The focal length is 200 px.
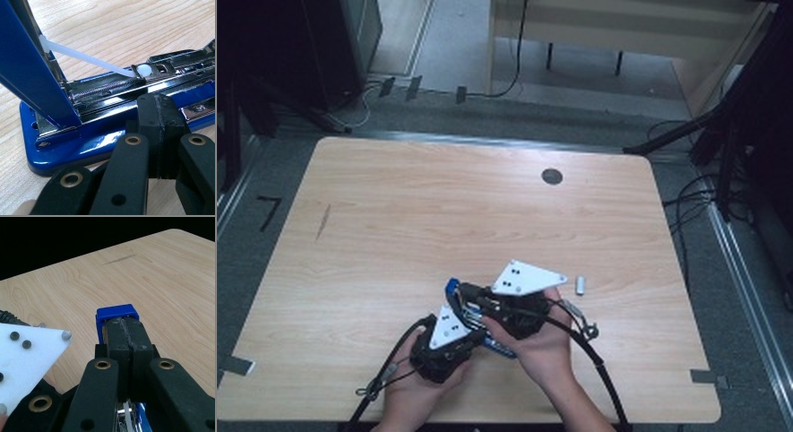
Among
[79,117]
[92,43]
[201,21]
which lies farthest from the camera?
[201,21]

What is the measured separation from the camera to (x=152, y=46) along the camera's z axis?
0.543ft

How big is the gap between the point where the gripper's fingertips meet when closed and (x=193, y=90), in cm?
3.2

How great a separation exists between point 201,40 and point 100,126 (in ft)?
0.445

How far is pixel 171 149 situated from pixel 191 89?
0.183ft

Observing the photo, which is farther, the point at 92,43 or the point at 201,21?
the point at 201,21

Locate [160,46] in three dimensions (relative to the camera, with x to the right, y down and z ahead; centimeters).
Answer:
(4.6, -5.4, 16.6)

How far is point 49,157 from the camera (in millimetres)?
100

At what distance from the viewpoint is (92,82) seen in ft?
0.346

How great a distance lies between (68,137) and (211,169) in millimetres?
71

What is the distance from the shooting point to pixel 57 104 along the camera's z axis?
81 millimetres

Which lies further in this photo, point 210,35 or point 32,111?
point 210,35

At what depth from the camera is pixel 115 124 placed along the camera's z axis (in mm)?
106

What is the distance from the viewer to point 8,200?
0.099 meters

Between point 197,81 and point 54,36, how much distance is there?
0.120 meters

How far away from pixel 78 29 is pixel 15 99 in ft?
0.274

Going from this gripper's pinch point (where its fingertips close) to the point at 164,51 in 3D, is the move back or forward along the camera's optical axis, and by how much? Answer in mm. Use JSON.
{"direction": "forward", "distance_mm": 53}

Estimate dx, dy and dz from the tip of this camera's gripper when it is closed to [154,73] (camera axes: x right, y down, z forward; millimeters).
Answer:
(2, -22, 1)

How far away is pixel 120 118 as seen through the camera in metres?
0.105

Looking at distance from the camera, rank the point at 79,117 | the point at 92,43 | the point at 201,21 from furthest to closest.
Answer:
the point at 201,21 > the point at 92,43 > the point at 79,117

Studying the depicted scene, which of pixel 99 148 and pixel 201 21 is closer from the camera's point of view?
pixel 99 148

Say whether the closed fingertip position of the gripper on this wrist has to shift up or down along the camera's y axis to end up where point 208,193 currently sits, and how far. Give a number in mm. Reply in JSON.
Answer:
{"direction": "down", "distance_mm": 21}

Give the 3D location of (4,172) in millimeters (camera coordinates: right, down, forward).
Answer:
(-52, 33, 106)

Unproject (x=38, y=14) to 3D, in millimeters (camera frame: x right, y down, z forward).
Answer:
(-61, -83, 183)

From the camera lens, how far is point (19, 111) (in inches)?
4.98

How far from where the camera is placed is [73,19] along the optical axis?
0.598 feet

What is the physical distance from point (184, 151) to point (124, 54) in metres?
0.113
